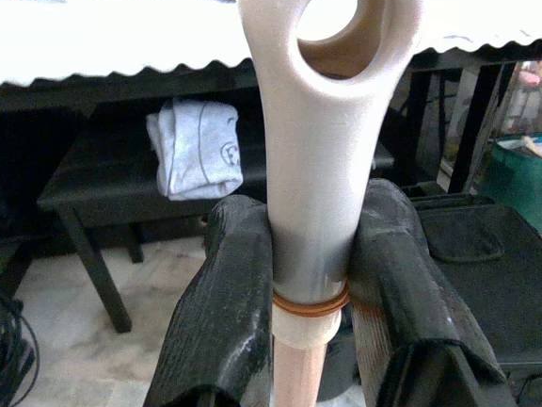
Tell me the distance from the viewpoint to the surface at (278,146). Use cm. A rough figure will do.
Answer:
7
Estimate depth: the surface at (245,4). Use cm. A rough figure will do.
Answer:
6
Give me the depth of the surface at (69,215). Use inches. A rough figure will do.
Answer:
29
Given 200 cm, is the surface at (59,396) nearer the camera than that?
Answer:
yes
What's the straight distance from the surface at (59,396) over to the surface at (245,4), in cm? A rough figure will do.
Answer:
103
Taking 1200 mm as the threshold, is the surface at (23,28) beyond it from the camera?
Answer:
no
